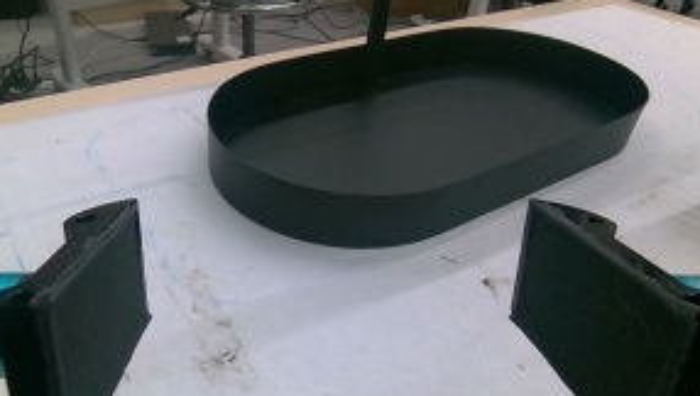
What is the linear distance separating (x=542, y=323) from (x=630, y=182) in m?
0.250

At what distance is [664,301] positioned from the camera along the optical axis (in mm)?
76

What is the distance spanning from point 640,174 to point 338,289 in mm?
211

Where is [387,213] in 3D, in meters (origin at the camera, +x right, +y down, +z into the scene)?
(0.016, 0.007, 0.238)

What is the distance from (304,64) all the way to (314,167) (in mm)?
87

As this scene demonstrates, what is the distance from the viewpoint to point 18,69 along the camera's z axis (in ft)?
5.361

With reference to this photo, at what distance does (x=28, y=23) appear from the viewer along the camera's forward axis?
2075 mm

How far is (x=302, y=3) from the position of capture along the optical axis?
1.125m

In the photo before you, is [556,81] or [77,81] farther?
[77,81]

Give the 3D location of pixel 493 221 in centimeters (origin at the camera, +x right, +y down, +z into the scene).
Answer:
(7.1, 1.2, 27.8)

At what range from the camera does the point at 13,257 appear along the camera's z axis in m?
0.214

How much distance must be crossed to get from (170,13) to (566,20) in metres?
1.915

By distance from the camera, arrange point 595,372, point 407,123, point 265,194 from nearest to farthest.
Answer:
point 595,372 → point 265,194 → point 407,123

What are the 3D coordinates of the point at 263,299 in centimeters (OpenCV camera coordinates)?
(-3.6, 4.2, 21.4)

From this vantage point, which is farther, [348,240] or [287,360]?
[348,240]

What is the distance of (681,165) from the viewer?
34.8 centimetres

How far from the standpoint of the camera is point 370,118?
35.7cm

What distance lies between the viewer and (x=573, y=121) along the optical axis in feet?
1.266

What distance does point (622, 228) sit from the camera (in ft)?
0.936

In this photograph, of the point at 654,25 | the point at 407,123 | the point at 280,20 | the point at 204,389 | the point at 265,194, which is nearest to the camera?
the point at 204,389

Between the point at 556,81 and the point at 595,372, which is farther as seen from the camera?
the point at 556,81

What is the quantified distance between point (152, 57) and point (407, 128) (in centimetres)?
187.3
